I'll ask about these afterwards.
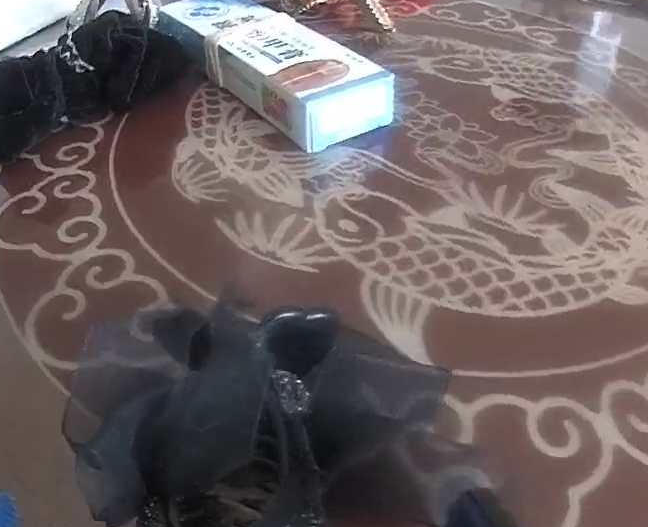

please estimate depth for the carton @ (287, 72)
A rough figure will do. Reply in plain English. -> Roughly 0.23 m from the viewpoint.
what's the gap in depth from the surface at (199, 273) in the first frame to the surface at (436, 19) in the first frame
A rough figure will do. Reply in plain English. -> The gap is 0.15 m.
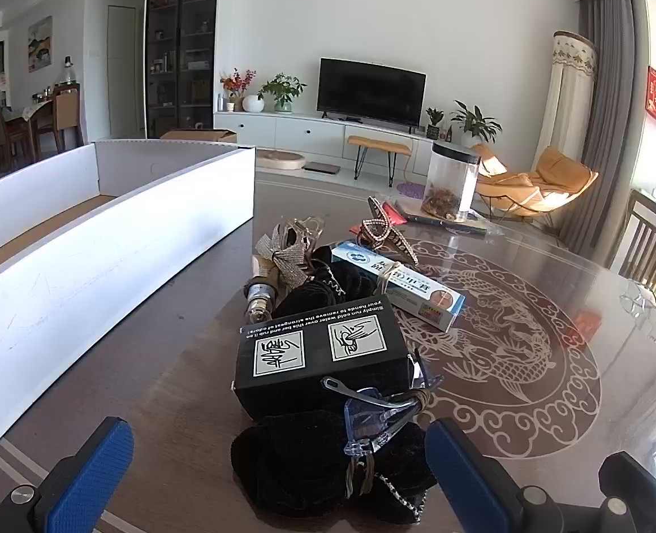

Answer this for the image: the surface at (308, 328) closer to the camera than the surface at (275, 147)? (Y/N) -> Y
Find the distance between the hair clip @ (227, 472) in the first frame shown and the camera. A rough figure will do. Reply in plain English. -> I'd estimate 0.11 m.
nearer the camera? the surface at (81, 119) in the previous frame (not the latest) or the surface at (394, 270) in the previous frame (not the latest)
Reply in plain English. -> Should be the surface at (394, 270) in the previous frame (not the latest).
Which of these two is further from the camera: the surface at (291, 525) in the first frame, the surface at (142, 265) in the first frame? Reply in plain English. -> The surface at (142, 265) in the first frame, it's more distant.
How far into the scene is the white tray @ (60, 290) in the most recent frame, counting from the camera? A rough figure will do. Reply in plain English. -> 0.18 m.
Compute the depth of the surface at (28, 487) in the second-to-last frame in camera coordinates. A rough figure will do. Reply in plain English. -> I'd say 0.13 m.
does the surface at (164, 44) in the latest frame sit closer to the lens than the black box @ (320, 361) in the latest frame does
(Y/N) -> N
